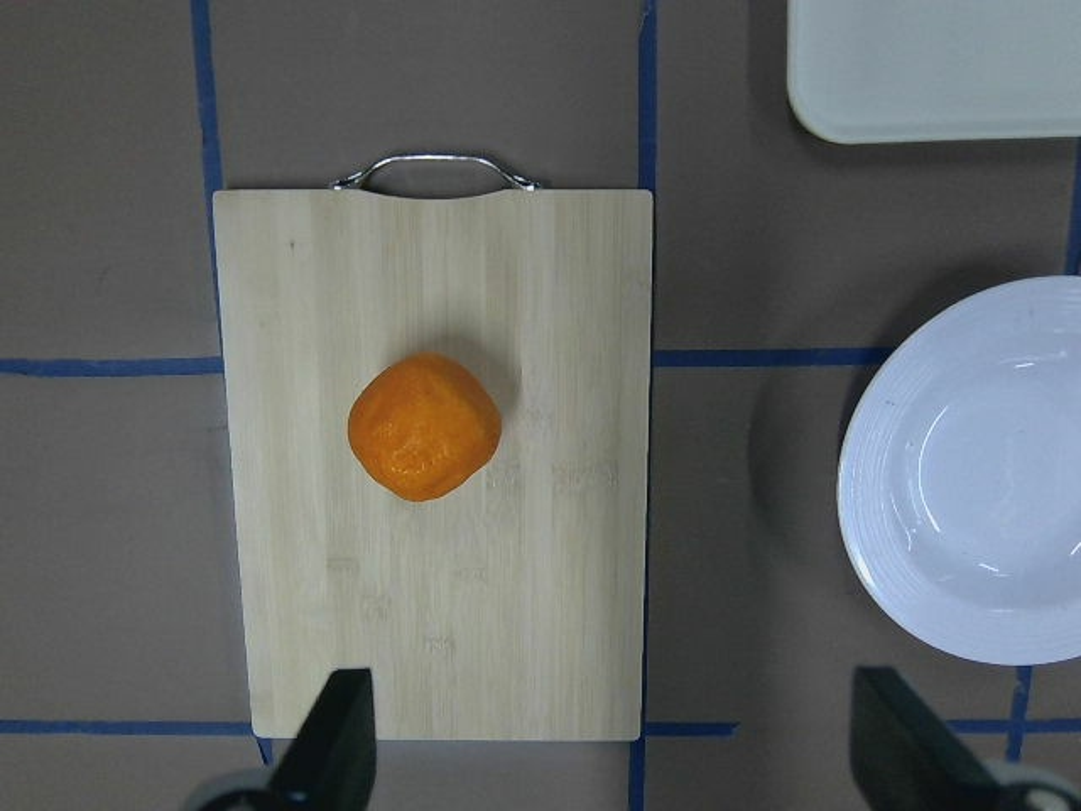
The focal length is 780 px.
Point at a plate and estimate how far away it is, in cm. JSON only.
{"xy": [958, 477], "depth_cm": 45.6}
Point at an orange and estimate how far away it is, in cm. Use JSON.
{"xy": [426, 426], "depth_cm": 38.3}
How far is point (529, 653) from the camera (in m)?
0.479
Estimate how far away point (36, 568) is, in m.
0.487
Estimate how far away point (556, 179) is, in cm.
43.6
